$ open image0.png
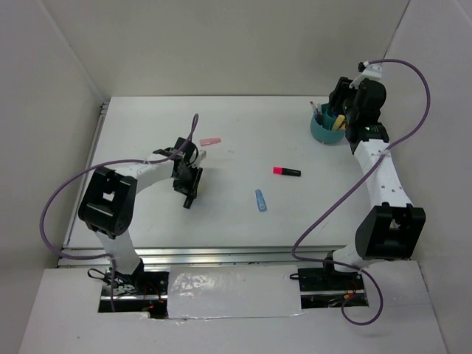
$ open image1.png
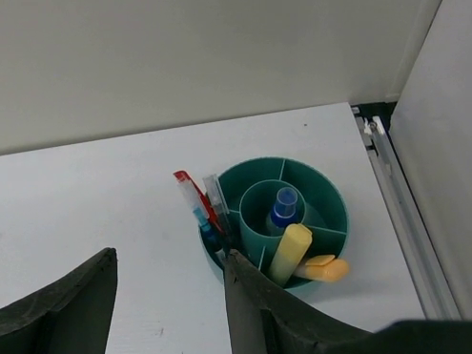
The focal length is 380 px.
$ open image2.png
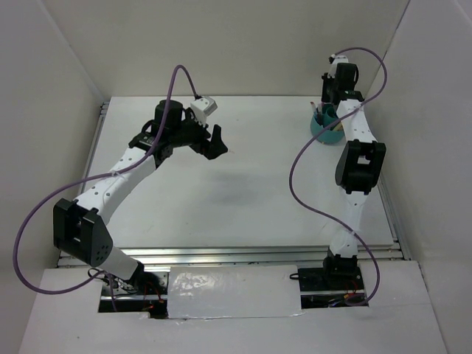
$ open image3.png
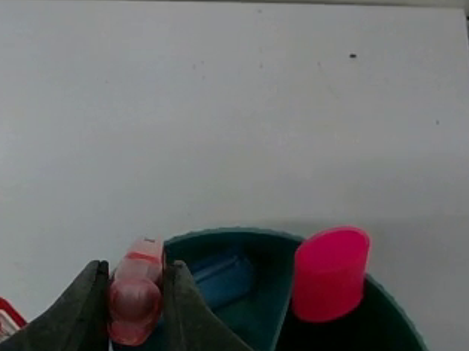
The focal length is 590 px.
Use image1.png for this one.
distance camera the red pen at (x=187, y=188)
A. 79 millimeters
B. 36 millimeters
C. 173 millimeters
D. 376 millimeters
D

